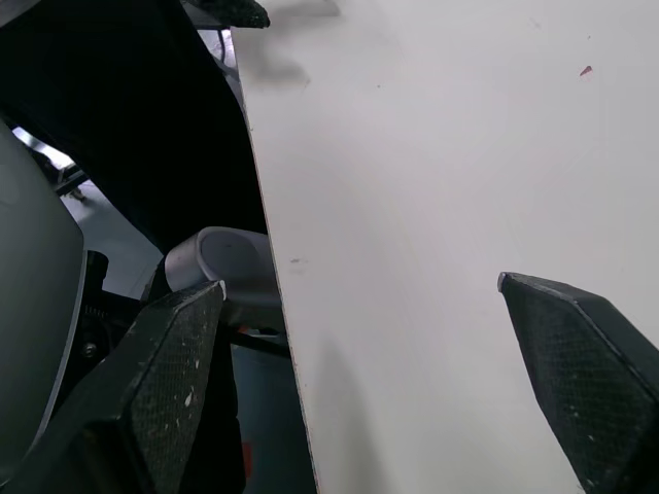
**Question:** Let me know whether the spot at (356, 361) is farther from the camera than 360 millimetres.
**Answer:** No

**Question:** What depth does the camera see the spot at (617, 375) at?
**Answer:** 6.2 centimetres

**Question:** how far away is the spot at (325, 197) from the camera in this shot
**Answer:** 20.2 centimetres

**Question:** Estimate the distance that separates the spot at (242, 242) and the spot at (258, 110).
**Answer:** 19.6 centimetres

